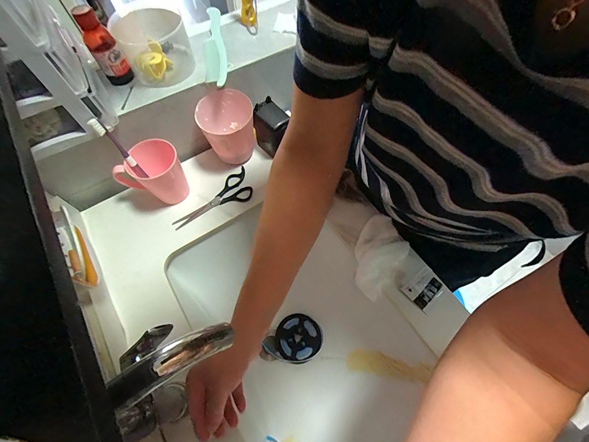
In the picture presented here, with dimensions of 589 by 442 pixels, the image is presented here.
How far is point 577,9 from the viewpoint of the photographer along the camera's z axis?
0.152m

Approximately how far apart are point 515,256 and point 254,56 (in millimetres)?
593

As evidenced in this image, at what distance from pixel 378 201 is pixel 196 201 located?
361mm

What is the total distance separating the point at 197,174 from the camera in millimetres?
587

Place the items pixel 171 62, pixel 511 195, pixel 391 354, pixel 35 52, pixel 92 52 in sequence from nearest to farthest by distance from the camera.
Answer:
pixel 511 195
pixel 35 52
pixel 92 52
pixel 171 62
pixel 391 354

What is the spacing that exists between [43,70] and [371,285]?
0.554m

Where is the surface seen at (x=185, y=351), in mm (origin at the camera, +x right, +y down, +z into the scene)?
(-82, 99, 215)

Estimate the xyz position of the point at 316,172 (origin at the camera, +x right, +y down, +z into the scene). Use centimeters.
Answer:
(2.8, -6.1, 35.7)

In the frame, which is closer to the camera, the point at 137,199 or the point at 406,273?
the point at 406,273

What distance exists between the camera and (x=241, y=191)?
582 millimetres

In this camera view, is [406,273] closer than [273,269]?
No

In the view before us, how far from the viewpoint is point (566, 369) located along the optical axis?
0.728 feet

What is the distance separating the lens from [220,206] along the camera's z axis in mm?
567

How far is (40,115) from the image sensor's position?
38.9 cm

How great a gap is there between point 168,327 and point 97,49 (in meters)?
0.441

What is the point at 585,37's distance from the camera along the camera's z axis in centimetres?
15.5

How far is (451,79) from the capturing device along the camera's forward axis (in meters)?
0.220

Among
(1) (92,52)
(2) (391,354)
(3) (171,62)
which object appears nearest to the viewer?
(1) (92,52)

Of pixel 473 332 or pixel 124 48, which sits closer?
pixel 473 332

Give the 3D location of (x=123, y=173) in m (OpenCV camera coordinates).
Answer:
(-0.302, -0.084, 0.501)

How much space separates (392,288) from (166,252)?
408 mm

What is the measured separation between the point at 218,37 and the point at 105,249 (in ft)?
1.476

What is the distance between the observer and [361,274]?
1.582 ft
